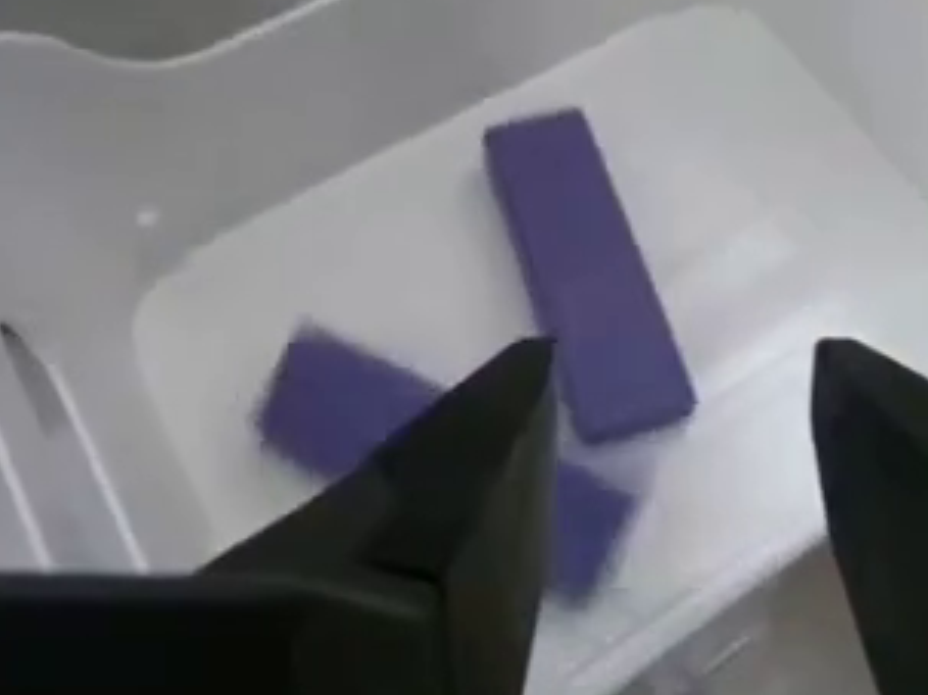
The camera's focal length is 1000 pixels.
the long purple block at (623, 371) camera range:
21 cm.
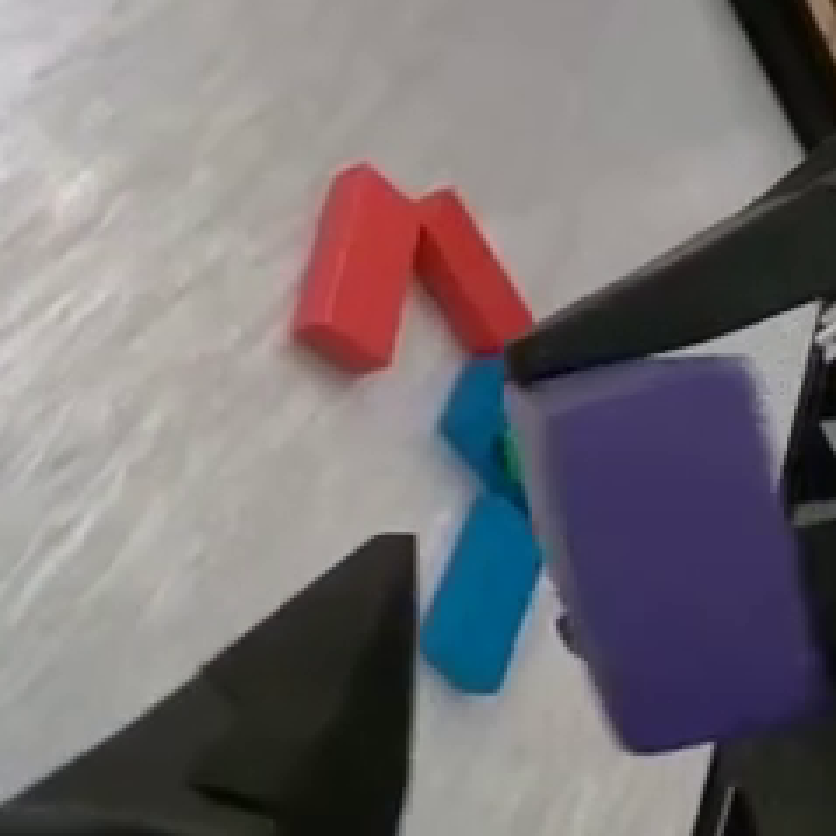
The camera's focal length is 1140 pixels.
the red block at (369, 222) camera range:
36 cm.
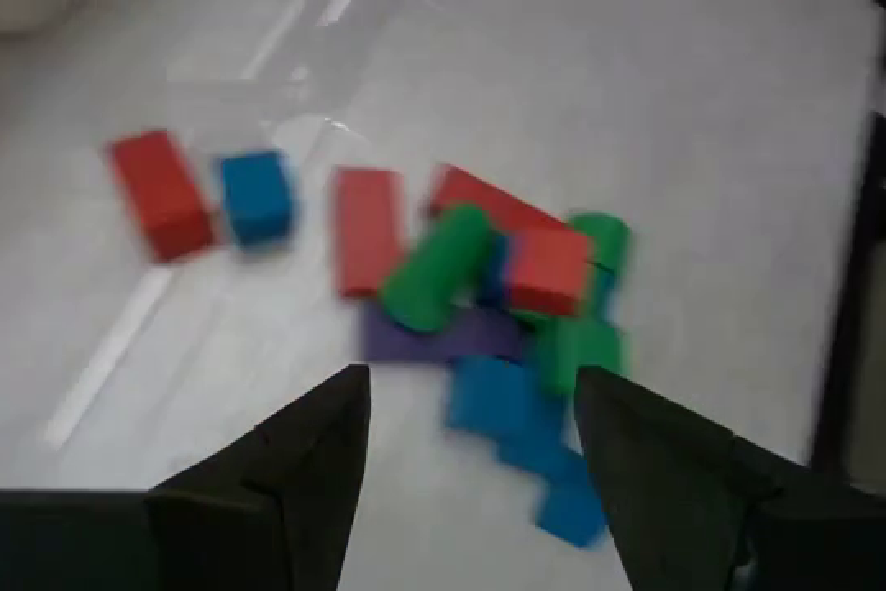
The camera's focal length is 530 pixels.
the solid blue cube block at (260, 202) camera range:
22 cm.
